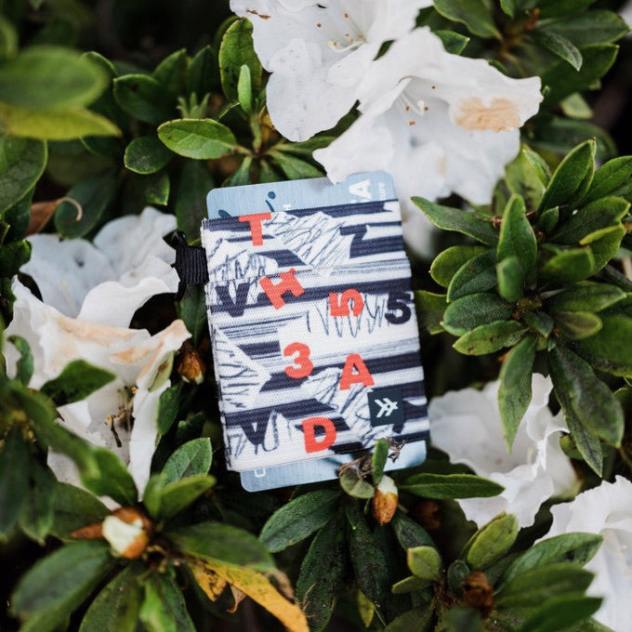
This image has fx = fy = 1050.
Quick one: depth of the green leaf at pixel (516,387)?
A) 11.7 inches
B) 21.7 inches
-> A) 11.7 inches
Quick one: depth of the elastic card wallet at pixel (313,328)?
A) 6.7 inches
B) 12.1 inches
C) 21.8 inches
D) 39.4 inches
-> B) 12.1 inches
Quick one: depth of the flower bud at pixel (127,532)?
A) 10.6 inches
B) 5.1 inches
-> A) 10.6 inches
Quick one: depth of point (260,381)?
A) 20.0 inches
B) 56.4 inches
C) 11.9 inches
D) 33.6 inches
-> C) 11.9 inches
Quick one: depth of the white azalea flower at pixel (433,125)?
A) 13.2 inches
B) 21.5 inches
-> A) 13.2 inches
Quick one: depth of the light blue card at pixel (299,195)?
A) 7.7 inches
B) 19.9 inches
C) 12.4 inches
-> C) 12.4 inches
